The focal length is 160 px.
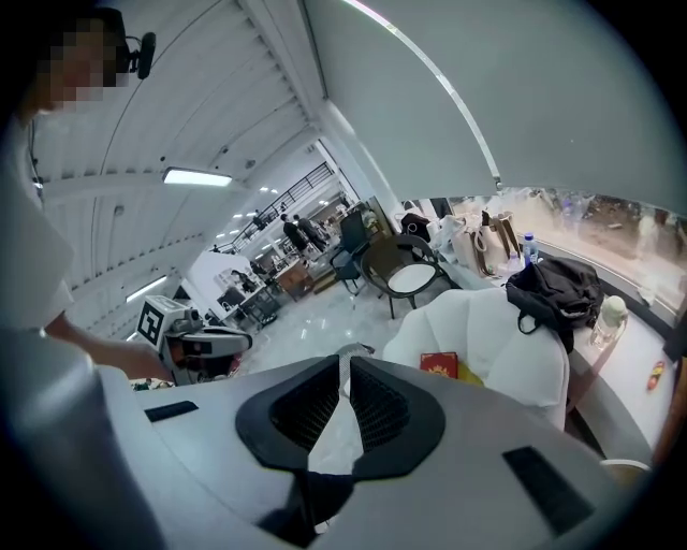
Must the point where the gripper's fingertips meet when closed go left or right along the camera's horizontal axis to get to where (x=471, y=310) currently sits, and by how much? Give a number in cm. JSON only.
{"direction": "right", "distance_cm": 51.6}

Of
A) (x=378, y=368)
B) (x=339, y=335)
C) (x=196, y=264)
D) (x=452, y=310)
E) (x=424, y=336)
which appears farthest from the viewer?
(x=196, y=264)

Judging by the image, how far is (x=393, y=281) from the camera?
48.09 inches

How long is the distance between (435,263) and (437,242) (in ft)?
0.495

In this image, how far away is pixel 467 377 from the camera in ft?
1.789

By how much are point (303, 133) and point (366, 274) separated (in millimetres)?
3256

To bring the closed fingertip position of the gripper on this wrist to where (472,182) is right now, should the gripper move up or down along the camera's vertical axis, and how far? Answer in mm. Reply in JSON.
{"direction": "up", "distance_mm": 541}

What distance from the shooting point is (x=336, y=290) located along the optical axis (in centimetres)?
279.7

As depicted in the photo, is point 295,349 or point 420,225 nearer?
point 420,225

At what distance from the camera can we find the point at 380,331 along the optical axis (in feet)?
4.646

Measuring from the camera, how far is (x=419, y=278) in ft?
3.409

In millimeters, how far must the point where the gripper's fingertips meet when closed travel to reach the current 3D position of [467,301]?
707

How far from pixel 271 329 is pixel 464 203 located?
3.726 m

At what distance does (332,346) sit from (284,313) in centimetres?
214.5

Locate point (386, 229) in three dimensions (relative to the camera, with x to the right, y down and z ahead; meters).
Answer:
(0.653, -0.749, 2.527)

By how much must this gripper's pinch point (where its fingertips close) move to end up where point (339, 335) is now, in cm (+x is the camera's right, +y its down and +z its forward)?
(-6.7, 60.9, 162.6)

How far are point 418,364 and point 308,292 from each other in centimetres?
306.6

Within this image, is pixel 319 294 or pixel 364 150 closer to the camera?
pixel 364 150

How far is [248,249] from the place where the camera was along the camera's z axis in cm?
383.3

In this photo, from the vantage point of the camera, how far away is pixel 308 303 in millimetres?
3058

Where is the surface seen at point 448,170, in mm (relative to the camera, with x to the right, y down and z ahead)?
(606, -629, 777)

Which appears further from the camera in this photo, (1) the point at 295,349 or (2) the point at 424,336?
(1) the point at 295,349

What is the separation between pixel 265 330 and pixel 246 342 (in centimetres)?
358.1

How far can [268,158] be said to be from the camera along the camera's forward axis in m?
2.662

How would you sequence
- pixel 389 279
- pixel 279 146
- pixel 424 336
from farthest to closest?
pixel 279 146 → pixel 389 279 → pixel 424 336

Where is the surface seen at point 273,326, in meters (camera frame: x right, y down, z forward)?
(-1.552, 1.066, 3.197)

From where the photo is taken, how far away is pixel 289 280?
339.0 centimetres
